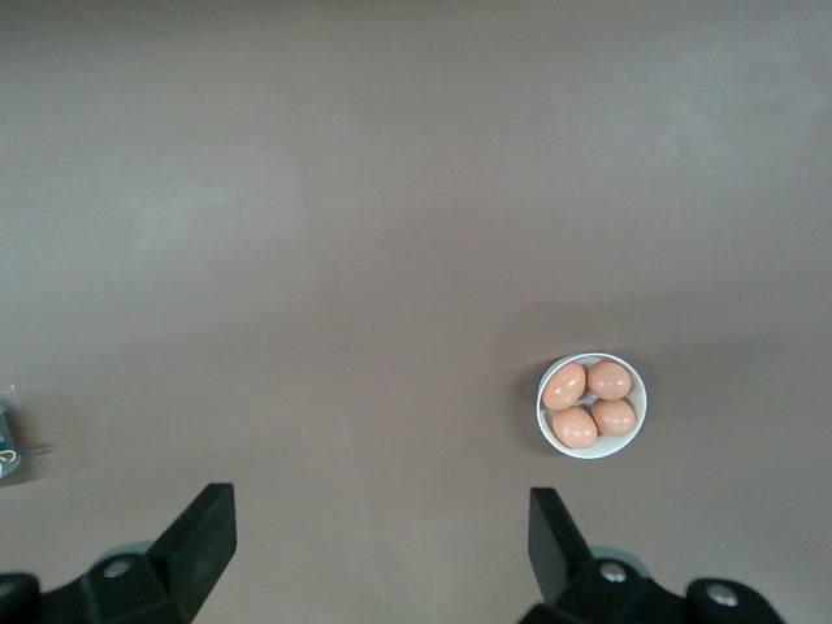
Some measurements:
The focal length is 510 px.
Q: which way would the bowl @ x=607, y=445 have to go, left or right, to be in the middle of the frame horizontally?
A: left
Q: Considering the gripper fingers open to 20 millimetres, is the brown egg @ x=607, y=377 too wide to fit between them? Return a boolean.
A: true
